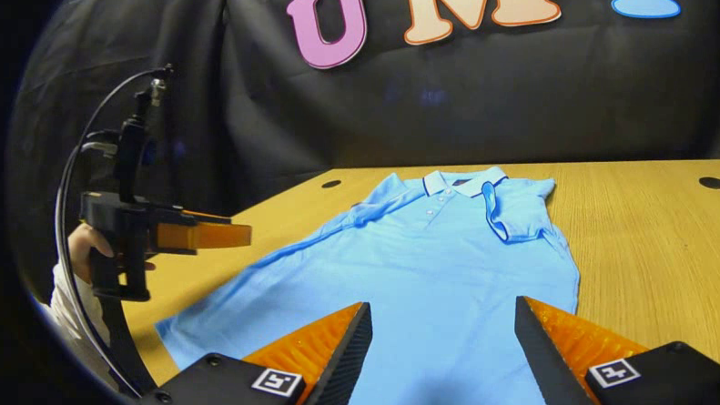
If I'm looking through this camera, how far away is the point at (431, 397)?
Roughly 15.9cm from the viewpoint.
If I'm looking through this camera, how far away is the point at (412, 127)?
Roughly 67.9cm from the viewpoint.
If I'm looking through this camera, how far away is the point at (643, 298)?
Roughly 14.6cm from the viewpoint.
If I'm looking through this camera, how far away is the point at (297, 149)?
Roughly 92.7cm from the viewpoint.
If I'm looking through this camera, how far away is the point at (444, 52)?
Roughly 53.8cm from the viewpoint.
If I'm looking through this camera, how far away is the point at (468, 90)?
Roughly 55.4cm from the viewpoint.
